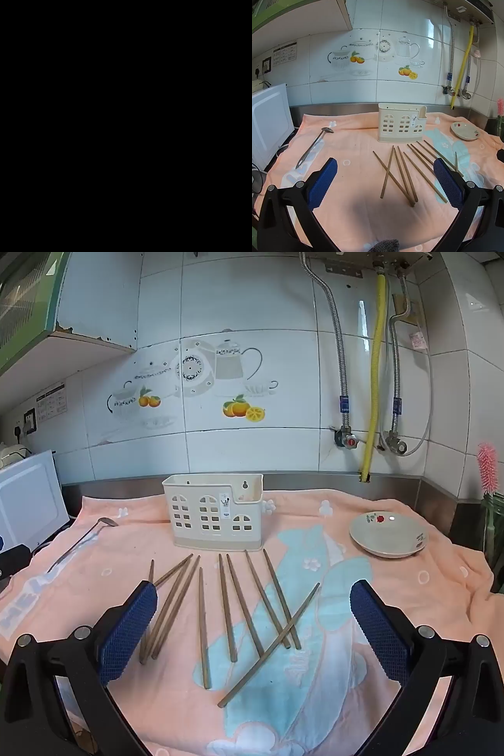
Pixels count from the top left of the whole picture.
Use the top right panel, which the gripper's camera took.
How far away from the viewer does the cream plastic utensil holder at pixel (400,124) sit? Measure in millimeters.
440 mm.
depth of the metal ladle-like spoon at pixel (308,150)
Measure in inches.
14.9 in.
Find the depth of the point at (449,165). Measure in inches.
13.9 in.
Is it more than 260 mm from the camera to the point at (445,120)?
Yes.
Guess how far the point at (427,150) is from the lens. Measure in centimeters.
42.4 cm.
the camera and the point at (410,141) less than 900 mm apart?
Yes.
